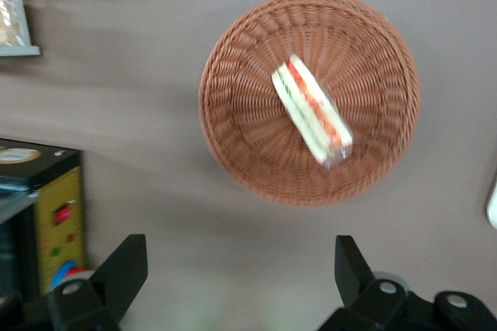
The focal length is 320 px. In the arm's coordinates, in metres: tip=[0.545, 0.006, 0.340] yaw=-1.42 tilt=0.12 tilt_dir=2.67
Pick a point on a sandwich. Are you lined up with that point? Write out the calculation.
Sandwich: pixel (311, 109)
Spot straight below the gripper: (272, 115)
Error right in the picture: about 0.052 m
Error up in the picture: about 0.023 m
Picture right, in the arm's axes = (cos(yaw), sin(yaw)) = (cos(-1.42), sin(-1.42)) = (0.150, -0.989)
Picture up, in the arm's axes = (-sin(yaw), cos(yaw)) = (0.989, 0.150)
Move = error right * picture right + error up * picture up = 0.052 * (0.150, -0.989) + 0.023 * (0.989, 0.150) = (0.031, -0.048) m
New position = tip + move = (0.545, 0.006) + (0.031, -0.048) = (0.576, -0.042) m
Length of the move = sqrt(0.031^2 + (-0.048)^2) = 0.057 m
Lined up (within 0.02 m)? 0.057 >= 0.02, so no
